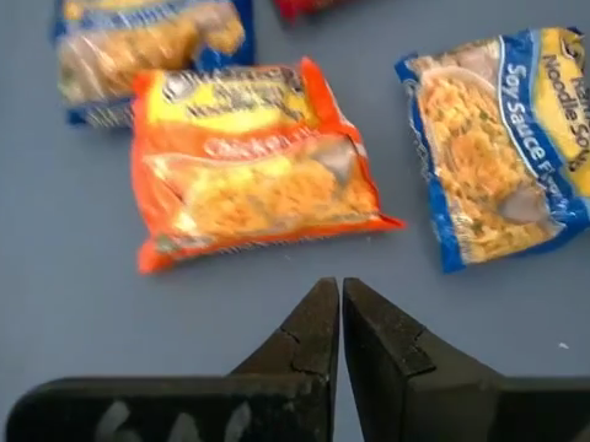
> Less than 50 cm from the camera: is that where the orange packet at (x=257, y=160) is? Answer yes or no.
yes
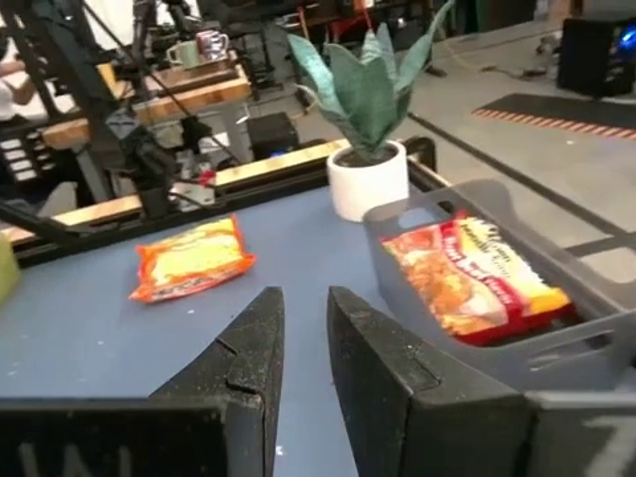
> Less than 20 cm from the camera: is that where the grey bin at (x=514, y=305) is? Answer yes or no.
no
